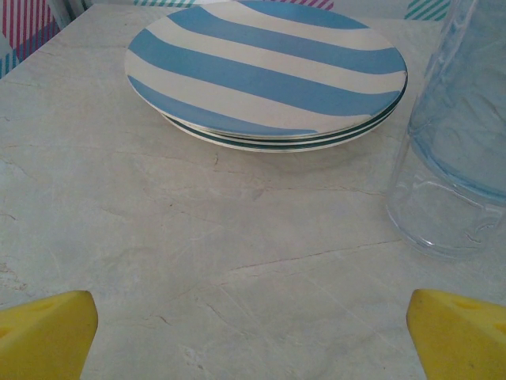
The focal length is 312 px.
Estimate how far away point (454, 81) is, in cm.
11.2
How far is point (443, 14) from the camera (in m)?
0.365
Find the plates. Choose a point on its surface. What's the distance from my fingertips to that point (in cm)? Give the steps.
Where the fingertips would meet: at (251, 308), depth ≈ 9.3 cm
Plates: at (261, 71), depth ≈ 22.3 cm
Forward = object depth − fingertip depth = 22.3 − 9.3 = 13.0 cm
Right of the fingertips ≈ 0.8 cm
Down from the fingertips ≈ -12.1 cm
Straight-line distance = √(forward² + right² + down²) = √(13.0² + 0.8² + (-12.1)²) = 17.8 cm
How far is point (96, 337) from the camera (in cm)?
14.1
